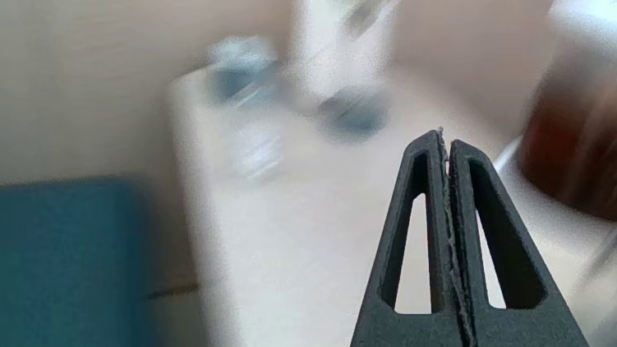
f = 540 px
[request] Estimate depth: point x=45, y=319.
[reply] Maybe 1.007 meters.
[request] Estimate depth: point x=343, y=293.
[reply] Maybe 0.736 meters.
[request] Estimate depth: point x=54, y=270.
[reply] Maybe 1.111 meters.
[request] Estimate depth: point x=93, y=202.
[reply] Maybe 1.307 meters.
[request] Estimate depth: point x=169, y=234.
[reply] Maybe 1.551 meters.
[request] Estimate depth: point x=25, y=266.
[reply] Maybe 1.115 meters.
